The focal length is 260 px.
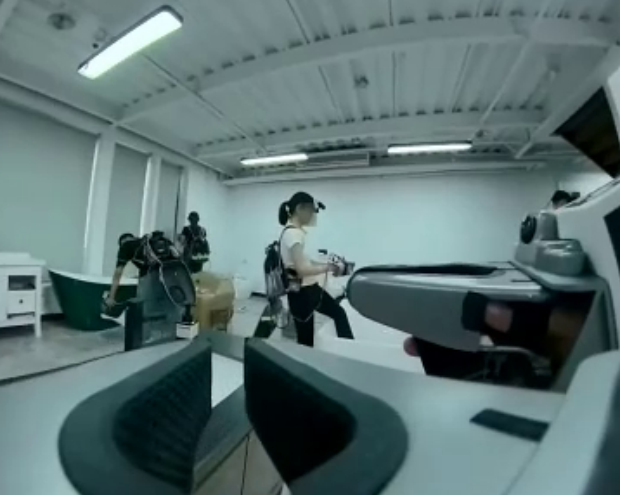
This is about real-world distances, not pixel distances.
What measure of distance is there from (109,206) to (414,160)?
5115 millimetres

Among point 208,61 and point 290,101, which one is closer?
point 208,61

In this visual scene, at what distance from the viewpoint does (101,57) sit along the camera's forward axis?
126.1 centimetres

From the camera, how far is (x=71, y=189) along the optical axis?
90.39 inches

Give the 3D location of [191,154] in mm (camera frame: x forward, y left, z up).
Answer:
(4062, 2021, 1628)

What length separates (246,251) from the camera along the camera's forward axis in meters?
5.511

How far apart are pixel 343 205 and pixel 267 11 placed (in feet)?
12.578

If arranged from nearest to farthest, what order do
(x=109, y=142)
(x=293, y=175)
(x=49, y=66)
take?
(x=49, y=66), (x=109, y=142), (x=293, y=175)

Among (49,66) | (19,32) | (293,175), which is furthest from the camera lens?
(293,175)

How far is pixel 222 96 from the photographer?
2.672m

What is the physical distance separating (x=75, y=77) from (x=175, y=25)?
5.931 ft

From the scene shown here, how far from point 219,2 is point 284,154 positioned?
277.4cm

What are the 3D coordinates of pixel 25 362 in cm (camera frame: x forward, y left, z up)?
(122.0, 210.7, -104.6)

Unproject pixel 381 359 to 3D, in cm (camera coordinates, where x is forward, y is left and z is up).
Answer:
(163.7, -45.8, -68.0)

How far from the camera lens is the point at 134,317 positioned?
25.67 inches

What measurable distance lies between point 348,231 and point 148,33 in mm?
4454

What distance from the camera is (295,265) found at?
5.939ft

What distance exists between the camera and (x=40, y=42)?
1074 millimetres

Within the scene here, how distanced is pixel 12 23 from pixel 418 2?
3.307 m

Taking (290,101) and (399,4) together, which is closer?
(399,4)

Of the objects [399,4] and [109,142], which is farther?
[109,142]

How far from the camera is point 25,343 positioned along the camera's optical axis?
1435 mm

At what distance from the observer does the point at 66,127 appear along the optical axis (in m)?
2.080
